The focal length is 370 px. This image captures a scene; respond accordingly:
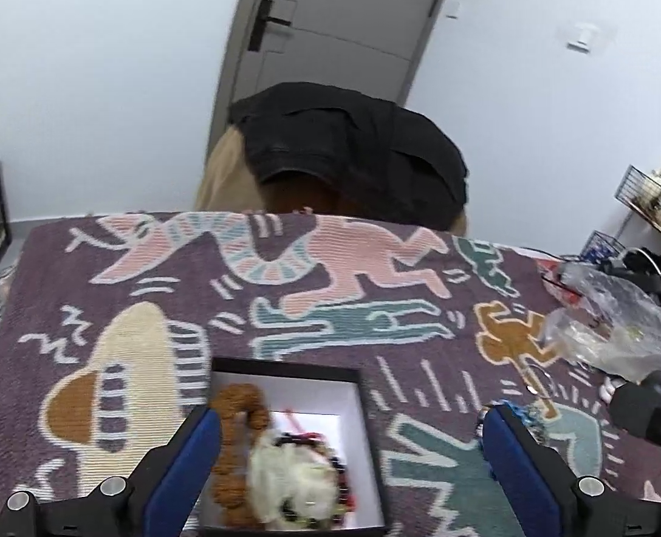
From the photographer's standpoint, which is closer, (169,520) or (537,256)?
(169,520)

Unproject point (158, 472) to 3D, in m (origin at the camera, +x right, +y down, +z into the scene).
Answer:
(-0.043, 0.049, 0.075)

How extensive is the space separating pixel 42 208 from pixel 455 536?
6.287 feet

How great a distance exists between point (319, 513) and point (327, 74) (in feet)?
5.482

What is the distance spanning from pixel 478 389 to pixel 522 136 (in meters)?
1.068

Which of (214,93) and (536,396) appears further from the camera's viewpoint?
(214,93)

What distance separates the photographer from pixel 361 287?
434 millimetres

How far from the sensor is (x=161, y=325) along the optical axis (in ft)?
1.010

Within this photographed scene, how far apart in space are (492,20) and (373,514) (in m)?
1.619

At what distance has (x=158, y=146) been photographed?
146.1 centimetres

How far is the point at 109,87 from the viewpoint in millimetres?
1206

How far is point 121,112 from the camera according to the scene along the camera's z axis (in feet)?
4.255

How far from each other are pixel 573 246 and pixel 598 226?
4.06 inches

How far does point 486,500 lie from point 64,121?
1.779 meters

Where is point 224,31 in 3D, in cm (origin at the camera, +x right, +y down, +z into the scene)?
(-43.6, -96.8, 125.5)

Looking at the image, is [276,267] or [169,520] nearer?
[169,520]

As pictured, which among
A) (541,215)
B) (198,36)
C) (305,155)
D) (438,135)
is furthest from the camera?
(198,36)

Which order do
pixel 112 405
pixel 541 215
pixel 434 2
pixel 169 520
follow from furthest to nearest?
pixel 434 2 → pixel 541 215 → pixel 112 405 → pixel 169 520

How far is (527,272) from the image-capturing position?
1.917ft

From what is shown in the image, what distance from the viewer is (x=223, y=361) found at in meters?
0.229

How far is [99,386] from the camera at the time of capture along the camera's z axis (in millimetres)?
238

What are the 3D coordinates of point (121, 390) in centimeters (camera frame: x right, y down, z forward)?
(-16.1, 8.9, 24.3)

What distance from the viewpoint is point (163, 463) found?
7.9cm
